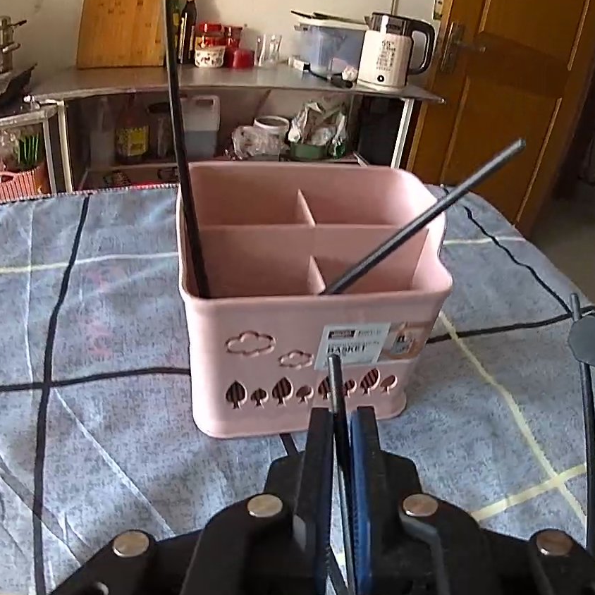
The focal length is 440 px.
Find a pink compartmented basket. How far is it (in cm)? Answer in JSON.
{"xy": [311, 317], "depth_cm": 21.6}
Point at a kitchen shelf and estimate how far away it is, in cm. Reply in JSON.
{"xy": [233, 81], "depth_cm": 103.2}
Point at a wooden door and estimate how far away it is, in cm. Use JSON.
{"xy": [522, 35], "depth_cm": 123.8}
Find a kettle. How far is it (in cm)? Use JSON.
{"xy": [392, 49], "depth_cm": 107.1}
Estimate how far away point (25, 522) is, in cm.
17.7
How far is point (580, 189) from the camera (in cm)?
303.0
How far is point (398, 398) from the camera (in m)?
0.295
